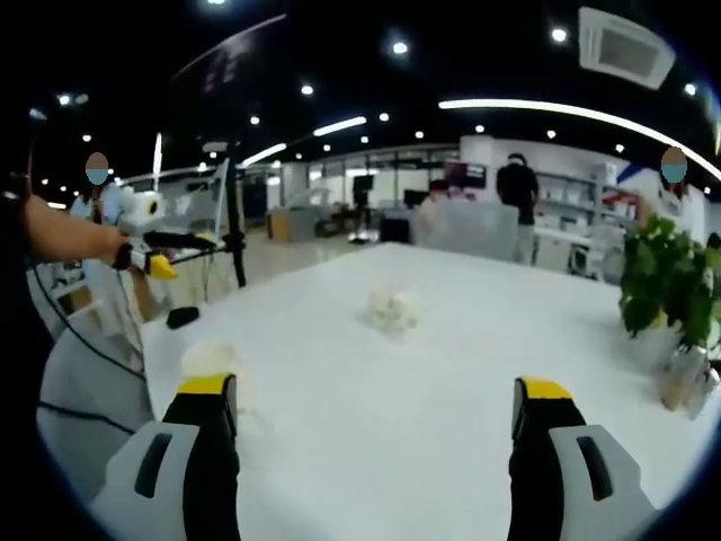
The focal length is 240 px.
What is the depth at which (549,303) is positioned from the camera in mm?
549

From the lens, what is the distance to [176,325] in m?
0.419

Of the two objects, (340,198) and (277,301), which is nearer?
(277,301)

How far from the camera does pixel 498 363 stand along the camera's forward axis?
0.349 metres

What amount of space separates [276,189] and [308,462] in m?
6.238

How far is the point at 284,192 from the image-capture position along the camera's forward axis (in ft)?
18.160

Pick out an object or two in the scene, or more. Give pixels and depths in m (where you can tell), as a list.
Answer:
- tripod stand (233, 224): 0.729 m
- single cup (208, 358): 0.214 m
- plant (669, 282)

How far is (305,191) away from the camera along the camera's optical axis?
558.7 centimetres

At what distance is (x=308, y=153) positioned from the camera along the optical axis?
211.75 inches

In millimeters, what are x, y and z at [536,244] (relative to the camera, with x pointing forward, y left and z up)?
(2185, -1829, 338)

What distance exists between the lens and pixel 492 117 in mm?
3521

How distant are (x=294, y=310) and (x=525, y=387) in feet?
1.738

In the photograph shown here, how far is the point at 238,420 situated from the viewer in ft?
0.763

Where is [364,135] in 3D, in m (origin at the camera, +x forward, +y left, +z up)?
(5.364, 0.189, 3.529)

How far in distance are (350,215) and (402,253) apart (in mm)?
5012

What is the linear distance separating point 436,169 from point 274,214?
404.6cm

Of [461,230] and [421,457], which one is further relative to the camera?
[461,230]

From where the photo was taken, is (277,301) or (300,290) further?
(300,290)
